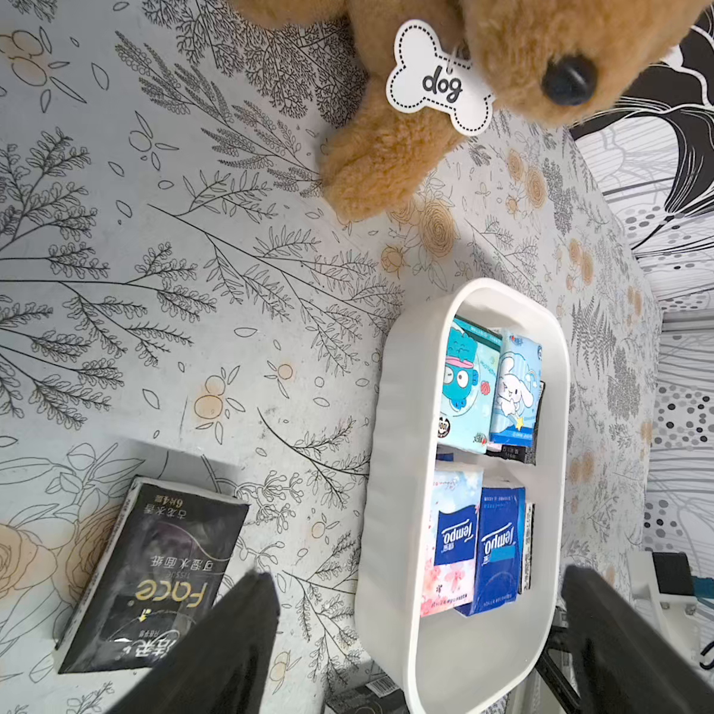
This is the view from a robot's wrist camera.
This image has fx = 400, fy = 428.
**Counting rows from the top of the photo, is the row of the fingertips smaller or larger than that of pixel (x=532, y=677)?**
Smaller

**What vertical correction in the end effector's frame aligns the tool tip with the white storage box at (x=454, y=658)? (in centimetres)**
19.4 cm down

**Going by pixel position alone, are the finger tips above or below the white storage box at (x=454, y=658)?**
Above

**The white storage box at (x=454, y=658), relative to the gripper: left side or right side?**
Right

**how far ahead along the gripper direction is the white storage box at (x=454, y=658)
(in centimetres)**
9.0 cm

